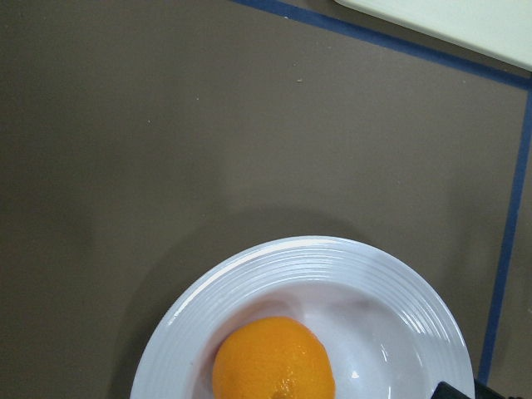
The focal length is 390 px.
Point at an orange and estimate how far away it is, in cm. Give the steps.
Position in the image: (272, 359)
Endpoints: (215, 357), (327, 357)
Size in pixels = 327 - 215 = 112 px
Real size ≈ 6.9 cm
Depth = focal length * real size / size in pixels = 390 * 6.9 / 112 = 24.0 cm
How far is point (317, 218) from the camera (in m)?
0.282
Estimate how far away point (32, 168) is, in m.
0.250
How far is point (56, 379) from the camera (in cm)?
25.0
